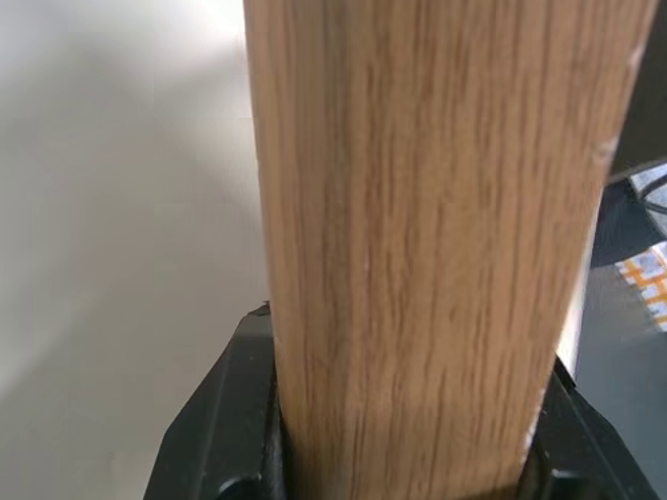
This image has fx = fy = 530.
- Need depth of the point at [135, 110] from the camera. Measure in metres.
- 0.178 metres
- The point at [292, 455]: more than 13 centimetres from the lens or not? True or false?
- false
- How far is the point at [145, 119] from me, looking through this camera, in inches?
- 7.1 inches
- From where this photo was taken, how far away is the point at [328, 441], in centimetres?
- 5.9 centimetres
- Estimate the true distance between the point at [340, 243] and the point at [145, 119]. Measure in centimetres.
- 14.9 centimetres
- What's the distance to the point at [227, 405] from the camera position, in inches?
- 2.5 inches
